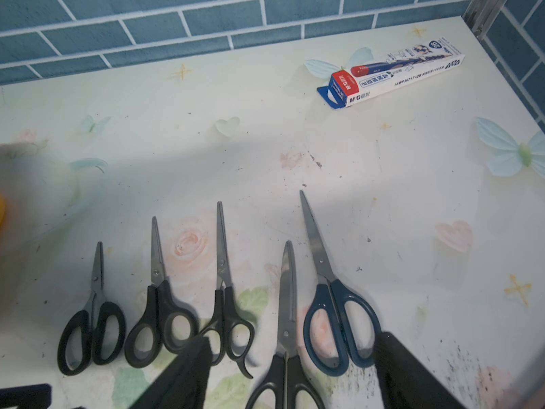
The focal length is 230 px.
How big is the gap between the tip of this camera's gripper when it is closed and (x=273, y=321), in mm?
131

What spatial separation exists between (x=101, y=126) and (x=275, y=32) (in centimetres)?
30.4

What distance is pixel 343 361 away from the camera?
18.6cm

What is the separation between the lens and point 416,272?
0.713 feet

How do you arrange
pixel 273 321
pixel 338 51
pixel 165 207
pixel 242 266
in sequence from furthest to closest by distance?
pixel 338 51 → pixel 165 207 → pixel 242 266 → pixel 273 321

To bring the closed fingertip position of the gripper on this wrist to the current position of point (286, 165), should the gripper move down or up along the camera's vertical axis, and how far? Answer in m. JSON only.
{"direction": "up", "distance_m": 0.097}

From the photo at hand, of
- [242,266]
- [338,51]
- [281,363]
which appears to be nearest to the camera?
[281,363]

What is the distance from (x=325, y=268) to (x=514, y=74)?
448 mm

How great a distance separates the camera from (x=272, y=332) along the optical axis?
21.1 cm

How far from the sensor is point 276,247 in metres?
0.244

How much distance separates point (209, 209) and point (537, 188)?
37.0cm

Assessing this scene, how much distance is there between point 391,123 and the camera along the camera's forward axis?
29.9 centimetres

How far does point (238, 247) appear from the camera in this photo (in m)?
0.249

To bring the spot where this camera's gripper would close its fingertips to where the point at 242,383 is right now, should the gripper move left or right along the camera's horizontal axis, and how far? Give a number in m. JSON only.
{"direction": "left", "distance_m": 0.032}

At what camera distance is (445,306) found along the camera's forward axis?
0.202 meters

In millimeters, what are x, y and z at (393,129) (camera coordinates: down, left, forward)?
(-91, -160, 294)

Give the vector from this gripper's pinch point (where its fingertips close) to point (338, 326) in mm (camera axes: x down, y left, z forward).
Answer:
(48, -53, 103)

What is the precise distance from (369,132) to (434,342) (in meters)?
0.226

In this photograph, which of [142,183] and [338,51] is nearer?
[142,183]

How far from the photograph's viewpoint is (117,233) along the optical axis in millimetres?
272

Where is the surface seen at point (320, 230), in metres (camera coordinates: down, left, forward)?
(0.027, -0.053, 0.247)

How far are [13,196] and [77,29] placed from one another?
0.269 metres

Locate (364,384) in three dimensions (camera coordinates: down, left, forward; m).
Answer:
(0.141, -0.078, 0.185)

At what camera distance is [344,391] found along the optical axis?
185 mm

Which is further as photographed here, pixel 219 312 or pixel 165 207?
pixel 165 207

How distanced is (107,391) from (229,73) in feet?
1.301
